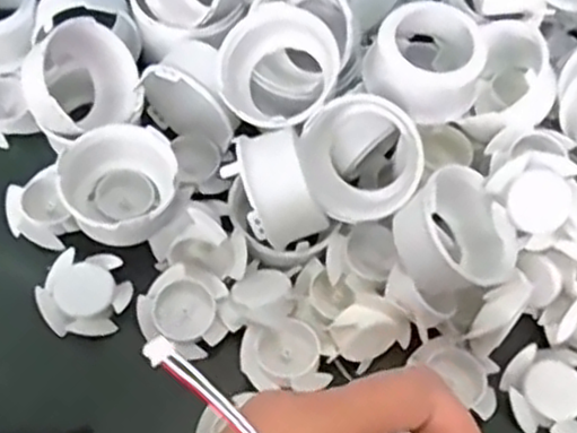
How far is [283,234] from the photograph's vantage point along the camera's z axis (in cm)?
35.4

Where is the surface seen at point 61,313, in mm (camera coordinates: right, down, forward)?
(-101, 43, 345)

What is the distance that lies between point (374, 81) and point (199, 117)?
0.313 feet

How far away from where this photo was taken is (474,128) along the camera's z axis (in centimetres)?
36.9

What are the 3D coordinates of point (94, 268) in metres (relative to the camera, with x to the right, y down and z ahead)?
(-0.089, 0.024, 0.360)

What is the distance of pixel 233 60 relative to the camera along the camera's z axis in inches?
14.33

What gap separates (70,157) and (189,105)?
7.4 cm

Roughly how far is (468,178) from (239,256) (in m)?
0.107

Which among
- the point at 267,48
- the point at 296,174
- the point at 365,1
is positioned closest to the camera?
the point at 296,174

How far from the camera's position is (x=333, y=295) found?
1.223 ft

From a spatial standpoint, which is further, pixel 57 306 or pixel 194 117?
pixel 194 117

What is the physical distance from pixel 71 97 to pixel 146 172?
0.074 metres

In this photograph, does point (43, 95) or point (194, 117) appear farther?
point (194, 117)

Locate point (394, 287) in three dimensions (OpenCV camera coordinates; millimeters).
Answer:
(45, 31, 342)

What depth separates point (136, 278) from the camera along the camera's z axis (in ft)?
1.192

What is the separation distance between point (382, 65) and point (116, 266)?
15.1cm

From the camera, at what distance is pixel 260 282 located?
1.171ft

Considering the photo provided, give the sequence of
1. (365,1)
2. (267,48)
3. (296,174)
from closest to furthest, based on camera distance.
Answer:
(296,174) < (267,48) < (365,1)

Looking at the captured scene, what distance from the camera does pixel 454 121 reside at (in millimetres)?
370

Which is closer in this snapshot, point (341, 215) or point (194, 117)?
point (341, 215)

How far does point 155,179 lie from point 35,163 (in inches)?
2.49

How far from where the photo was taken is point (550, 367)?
35.5 centimetres

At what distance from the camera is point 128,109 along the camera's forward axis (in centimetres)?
39.1
